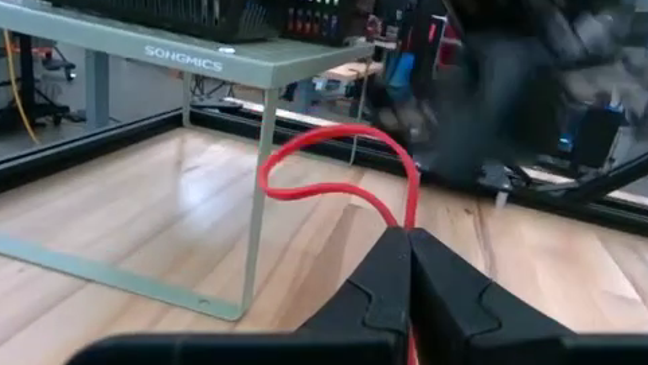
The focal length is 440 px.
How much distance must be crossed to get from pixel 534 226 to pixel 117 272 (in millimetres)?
404

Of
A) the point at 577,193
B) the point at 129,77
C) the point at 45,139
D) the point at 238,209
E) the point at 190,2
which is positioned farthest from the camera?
the point at 129,77

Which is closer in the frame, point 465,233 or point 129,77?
point 465,233

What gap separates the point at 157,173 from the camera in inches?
17.55

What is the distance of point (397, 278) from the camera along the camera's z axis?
0.252 ft

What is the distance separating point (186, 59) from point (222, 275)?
5.95 inches

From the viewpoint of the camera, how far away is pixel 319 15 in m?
0.344

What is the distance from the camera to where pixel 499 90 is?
202mm

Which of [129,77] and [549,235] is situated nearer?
[549,235]

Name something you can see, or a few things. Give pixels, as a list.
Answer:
- red rubber band (338,160)

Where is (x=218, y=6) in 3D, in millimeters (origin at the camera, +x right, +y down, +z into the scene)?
(-57, -96, 241)

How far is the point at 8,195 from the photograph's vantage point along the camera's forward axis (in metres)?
0.361

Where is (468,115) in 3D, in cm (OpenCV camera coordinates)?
(6.8, -3.2, 19.8)

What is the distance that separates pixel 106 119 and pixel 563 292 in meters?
2.706

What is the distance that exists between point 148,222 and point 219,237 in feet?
0.189

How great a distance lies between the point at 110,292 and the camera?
10.81 inches

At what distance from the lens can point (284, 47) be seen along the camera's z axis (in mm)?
290

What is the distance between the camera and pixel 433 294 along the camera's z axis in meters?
0.073
